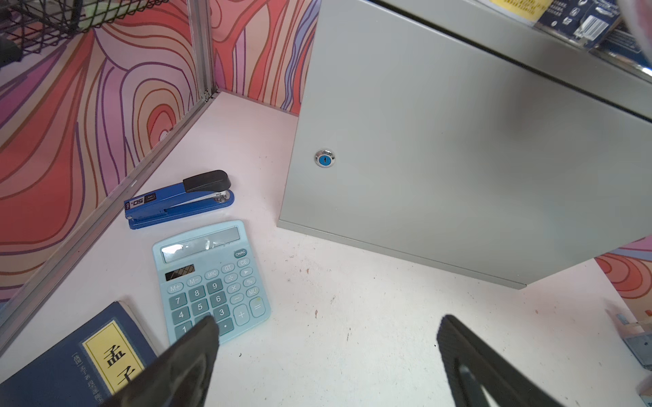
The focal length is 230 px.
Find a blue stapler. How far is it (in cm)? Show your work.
Location: (202, 194)
Endpoints: (174, 184), (182, 217)
Span in the image = sqrt((182 - 174)^2 + (217 - 184)^2) = 34 px
Real span: about 5.3 cm
Distance = focal length * real span / span in the image = 230 * 5.3 / 34 = 35.9 cm
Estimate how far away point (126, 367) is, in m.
0.245
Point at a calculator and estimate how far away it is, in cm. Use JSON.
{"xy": [207, 267], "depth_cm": 31.7}
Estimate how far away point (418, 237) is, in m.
0.396
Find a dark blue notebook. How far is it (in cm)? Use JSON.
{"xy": [100, 356], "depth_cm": 24.5}
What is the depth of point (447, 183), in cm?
30.3
